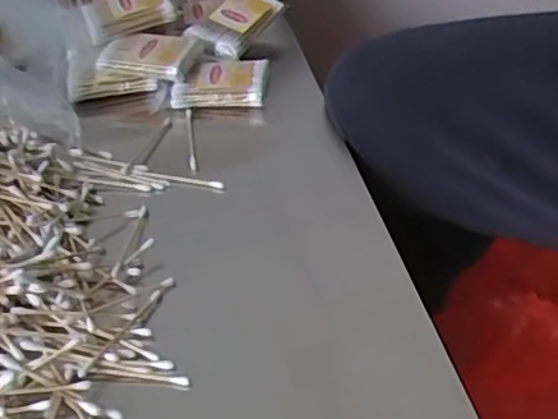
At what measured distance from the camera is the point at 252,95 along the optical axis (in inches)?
21.87

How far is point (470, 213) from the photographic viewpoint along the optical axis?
503 mm

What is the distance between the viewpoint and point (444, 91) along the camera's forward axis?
46.8 cm

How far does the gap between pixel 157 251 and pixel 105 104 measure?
0.607ft

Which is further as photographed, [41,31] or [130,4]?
[41,31]

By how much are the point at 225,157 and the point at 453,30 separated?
203 millimetres

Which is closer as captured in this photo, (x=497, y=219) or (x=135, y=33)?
(x=497, y=219)

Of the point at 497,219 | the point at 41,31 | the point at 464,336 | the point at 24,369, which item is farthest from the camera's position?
the point at 41,31

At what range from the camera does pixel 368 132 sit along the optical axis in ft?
1.640

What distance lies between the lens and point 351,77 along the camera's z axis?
502 mm

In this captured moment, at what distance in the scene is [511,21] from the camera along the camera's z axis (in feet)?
1.564

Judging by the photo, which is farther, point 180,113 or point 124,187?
point 180,113

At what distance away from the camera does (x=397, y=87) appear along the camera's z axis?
1.583 ft

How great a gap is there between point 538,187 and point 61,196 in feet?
1.024

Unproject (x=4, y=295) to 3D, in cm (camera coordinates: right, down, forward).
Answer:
(-15.2, 4.8, 40.3)

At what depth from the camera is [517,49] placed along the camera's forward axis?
45.9 centimetres

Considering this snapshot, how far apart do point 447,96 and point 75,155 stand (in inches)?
10.42

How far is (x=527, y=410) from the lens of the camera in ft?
2.157

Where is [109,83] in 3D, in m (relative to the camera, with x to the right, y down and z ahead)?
(-0.137, -0.102, 0.581)

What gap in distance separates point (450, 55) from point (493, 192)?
0.318ft

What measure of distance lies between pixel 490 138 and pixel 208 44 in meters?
0.260

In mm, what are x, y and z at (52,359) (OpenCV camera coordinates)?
(-121, 80, 387)

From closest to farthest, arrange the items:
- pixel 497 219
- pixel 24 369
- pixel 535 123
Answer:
pixel 24 369 < pixel 535 123 < pixel 497 219
